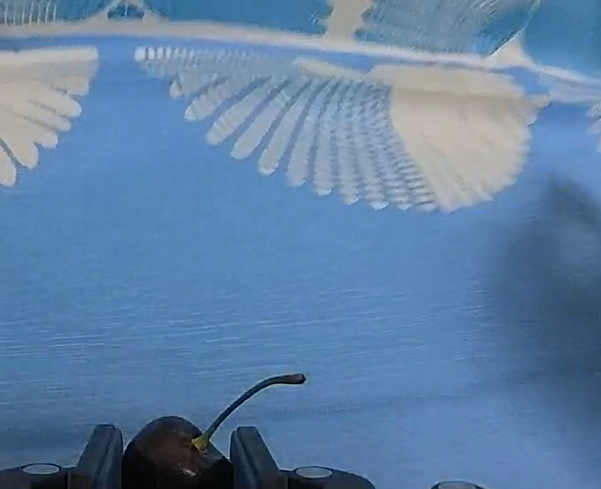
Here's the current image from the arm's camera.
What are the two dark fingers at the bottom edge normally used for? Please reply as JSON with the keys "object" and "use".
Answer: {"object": "gripper fingers", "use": "grasping and holding objects"}
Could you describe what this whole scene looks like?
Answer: A blue cloth with a cream and pale-blue pattern of fan-like, feathery shapes along the top fills most of the view. At the bottom edge, a dark round fruit with a curved stem sits between two dark gripper fingers. A soft, blurry shadow falls on the right side.
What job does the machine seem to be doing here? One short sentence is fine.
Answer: It seems to be picking up or holding a small fruit with its gripper.
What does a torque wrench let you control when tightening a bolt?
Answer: How much turning force is applied
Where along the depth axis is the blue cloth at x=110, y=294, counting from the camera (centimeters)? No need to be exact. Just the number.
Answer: 27
